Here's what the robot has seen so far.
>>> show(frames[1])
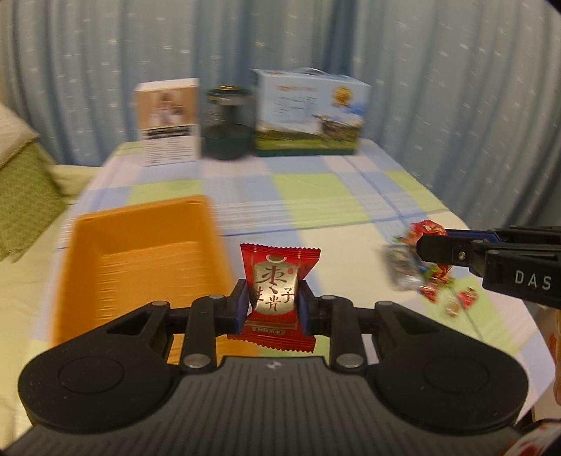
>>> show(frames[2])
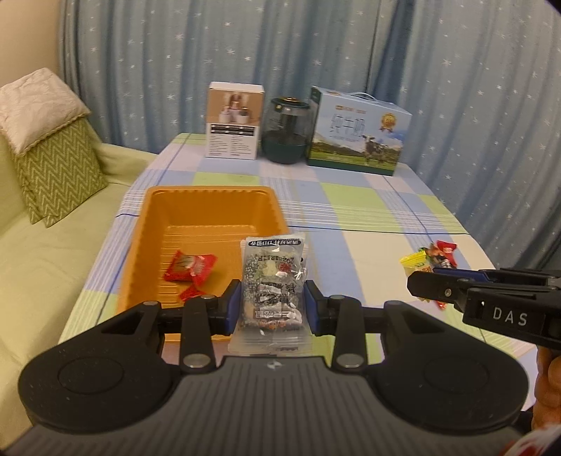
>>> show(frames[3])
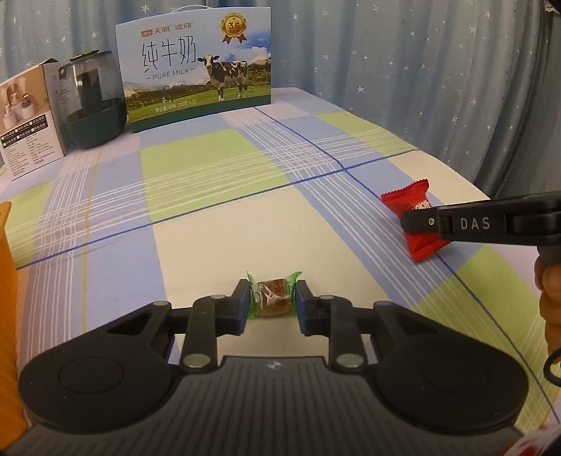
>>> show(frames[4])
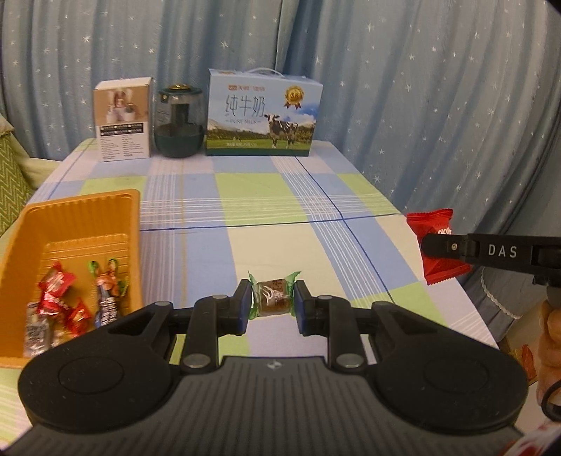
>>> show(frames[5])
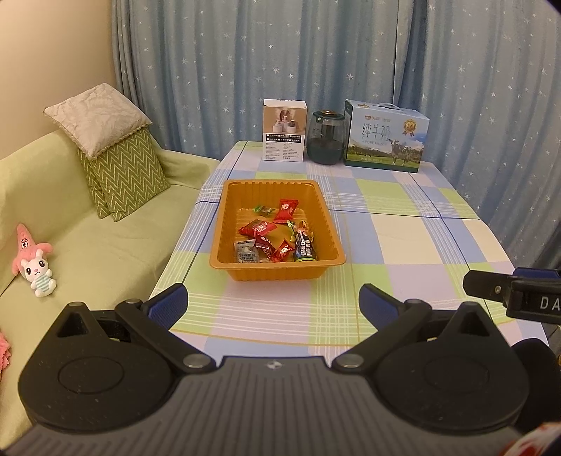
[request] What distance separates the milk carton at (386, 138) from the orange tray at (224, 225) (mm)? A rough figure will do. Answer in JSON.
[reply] {"value_mm": 603}
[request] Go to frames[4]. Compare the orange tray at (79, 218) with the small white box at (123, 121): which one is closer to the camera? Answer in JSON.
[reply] {"value": "orange tray"}
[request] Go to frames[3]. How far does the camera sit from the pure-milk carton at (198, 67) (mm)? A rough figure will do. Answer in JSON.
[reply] {"value_mm": 382}
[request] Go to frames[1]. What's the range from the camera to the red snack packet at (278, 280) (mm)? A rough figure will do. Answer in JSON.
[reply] {"value_mm": 134}
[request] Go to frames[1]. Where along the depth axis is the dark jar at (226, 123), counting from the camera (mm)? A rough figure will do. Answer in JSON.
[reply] {"value_mm": 560}
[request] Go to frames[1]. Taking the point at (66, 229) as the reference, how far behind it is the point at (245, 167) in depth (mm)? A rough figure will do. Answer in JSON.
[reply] {"value_mm": 206}
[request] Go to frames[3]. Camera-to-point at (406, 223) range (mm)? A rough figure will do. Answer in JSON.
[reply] {"value_mm": 194}
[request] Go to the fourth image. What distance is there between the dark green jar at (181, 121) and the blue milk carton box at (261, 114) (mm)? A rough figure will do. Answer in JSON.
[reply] {"value_mm": 190}
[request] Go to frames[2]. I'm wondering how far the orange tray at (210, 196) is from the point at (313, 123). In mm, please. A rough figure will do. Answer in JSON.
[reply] {"value_mm": 365}
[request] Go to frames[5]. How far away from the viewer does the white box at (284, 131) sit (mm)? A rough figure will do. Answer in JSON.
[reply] {"value_mm": 784}
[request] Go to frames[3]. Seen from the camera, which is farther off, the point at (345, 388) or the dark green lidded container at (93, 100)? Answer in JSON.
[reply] {"value": "dark green lidded container at (93, 100)"}
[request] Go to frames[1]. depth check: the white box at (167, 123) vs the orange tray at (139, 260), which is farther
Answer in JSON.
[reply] {"value": "white box"}
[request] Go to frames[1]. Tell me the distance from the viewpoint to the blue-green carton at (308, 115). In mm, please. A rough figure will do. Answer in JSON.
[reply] {"value_mm": 585}
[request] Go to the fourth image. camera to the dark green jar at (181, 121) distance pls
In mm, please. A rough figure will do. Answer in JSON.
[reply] {"value_mm": 536}
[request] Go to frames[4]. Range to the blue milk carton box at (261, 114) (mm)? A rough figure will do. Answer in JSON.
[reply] {"value_mm": 590}
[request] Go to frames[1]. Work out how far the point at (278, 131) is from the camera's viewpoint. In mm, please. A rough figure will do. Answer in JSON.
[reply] {"value_mm": 595}
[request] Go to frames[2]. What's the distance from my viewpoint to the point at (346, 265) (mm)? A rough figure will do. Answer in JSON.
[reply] {"value_mm": 420}
